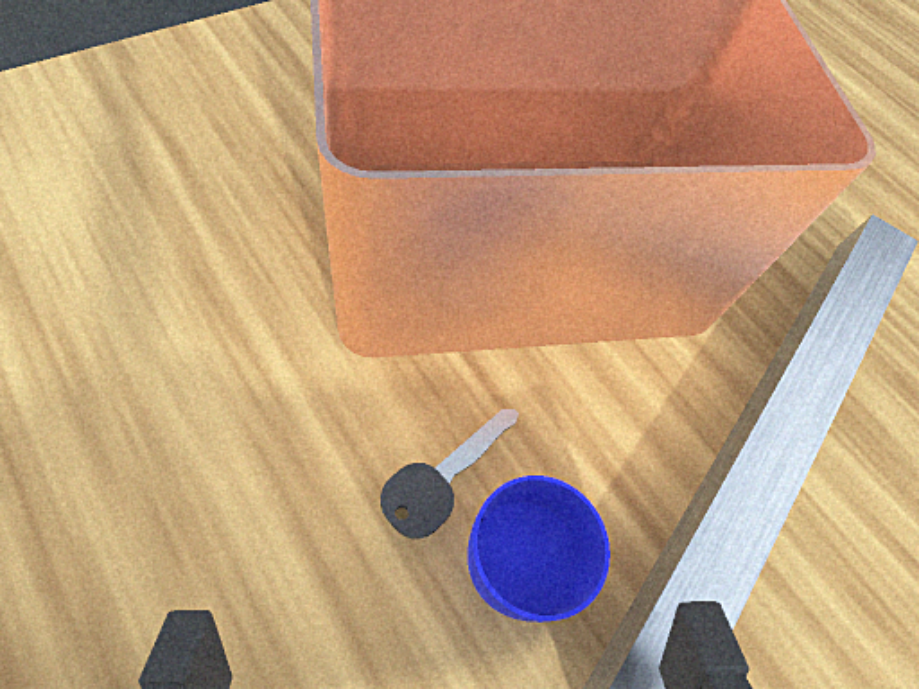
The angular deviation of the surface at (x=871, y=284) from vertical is 90°.
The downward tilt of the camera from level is 61°.
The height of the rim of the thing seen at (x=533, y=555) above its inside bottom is 19 mm.
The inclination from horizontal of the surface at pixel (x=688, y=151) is 90°.
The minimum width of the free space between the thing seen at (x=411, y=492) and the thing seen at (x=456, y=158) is 22 mm.
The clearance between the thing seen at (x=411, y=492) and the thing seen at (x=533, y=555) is 7 mm.
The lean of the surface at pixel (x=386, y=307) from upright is 0°.
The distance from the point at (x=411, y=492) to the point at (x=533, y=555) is 38 mm.
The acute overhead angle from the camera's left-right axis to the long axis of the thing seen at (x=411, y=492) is 43°.
